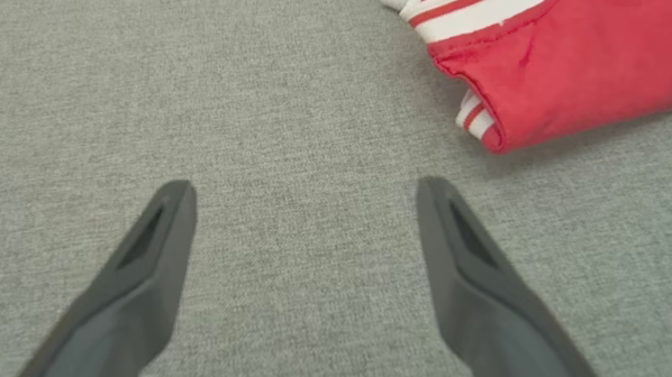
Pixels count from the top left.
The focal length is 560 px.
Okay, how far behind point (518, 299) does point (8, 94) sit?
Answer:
5 inches.
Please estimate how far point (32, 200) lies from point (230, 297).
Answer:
3 inches.
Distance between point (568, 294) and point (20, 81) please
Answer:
9 inches.
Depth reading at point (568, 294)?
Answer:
6 inches.
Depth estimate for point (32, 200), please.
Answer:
7 inches.
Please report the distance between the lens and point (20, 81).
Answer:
9 inches.
